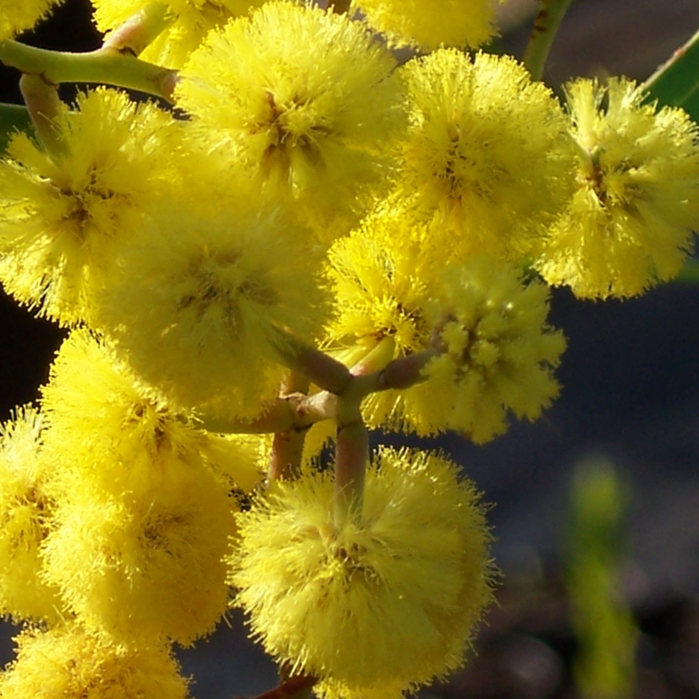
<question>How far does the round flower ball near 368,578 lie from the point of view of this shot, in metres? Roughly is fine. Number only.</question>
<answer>0.09</answer>
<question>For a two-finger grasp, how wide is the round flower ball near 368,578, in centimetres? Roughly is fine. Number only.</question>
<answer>1</answer>
